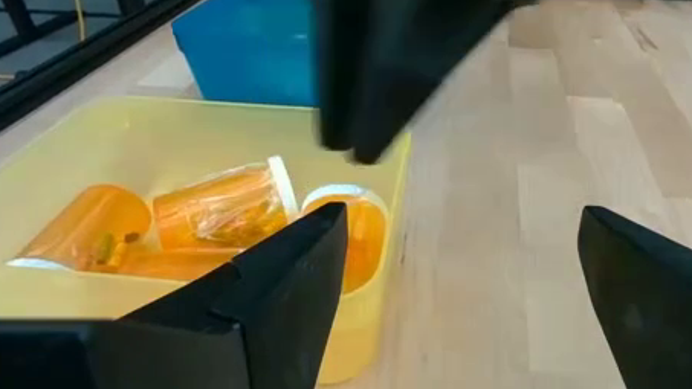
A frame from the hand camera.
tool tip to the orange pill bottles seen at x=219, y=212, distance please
18.2 centimeters
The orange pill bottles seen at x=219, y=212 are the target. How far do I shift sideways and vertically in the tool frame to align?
11.3 centimeters to the left, 6.4 centimeters down
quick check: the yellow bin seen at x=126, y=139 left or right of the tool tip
left
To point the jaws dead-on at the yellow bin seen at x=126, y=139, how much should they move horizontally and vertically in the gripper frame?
18.9 centimeters to the left, 4.4 centimeters down
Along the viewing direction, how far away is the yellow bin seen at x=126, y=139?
29.7 centimeters
